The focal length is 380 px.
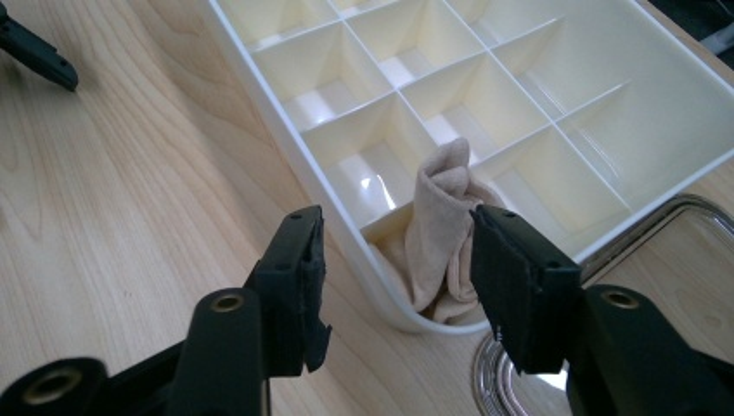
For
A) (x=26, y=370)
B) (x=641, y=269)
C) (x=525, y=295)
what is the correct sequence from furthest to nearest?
(x=641, y=269) > (x=26, y=370) > (x=525, y=295)

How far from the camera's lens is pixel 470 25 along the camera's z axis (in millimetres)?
281

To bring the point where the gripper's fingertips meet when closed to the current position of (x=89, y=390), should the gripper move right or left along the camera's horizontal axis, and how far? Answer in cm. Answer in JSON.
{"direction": "left", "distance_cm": 4.9}

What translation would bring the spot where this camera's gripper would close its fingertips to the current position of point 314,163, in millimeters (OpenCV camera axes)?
(-29, -24, 34)

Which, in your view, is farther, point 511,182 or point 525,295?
point 511,182

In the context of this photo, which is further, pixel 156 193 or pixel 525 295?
pixel 156 193

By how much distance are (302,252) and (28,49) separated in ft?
0.804

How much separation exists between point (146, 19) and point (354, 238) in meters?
0.249

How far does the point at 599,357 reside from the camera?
2.38 inches

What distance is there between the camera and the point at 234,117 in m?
0.243

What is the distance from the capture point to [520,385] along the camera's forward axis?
19.2cm

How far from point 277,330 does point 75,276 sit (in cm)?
18.4

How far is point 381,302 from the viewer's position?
177 millimetres

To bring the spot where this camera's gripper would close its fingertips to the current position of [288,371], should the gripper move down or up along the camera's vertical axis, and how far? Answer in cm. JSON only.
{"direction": "down", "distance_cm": 2.7}

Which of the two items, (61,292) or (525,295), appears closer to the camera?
(525,295)

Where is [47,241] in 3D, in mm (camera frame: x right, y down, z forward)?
(-173, 18, 203)

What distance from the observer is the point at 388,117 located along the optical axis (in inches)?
8.55

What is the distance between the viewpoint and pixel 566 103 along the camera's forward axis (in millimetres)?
254

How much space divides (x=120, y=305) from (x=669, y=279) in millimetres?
309

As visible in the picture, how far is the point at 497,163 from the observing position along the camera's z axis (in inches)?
8.25

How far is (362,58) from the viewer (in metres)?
0.215

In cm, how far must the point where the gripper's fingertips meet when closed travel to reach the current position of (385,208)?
11.1

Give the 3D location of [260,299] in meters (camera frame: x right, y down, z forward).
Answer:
(-0.020, 0.017, 0.072)

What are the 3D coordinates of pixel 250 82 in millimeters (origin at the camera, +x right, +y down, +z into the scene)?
(-61, -66, 198)

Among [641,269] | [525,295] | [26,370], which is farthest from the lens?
[641,269]

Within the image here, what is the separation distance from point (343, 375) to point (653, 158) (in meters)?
0.215

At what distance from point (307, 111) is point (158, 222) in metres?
0.111
